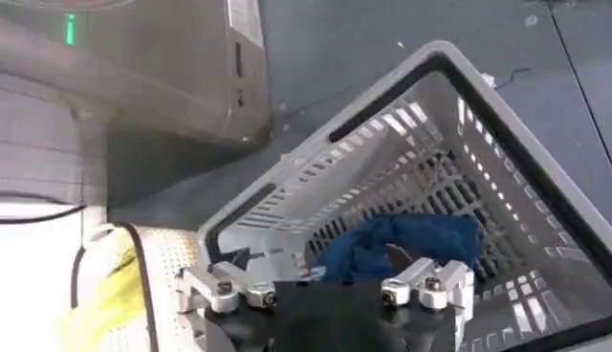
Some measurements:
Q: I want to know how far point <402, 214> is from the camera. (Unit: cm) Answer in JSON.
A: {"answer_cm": 48.4}
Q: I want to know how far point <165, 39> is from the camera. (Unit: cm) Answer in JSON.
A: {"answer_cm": 49.1}
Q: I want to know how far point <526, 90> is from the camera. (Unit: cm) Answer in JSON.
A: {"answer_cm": 43.0}
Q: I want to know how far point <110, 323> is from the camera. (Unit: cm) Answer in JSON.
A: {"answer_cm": 68.1}
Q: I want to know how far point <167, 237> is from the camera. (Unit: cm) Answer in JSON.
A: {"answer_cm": 67.0}
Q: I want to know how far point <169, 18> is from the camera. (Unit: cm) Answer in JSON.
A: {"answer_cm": 50.0}
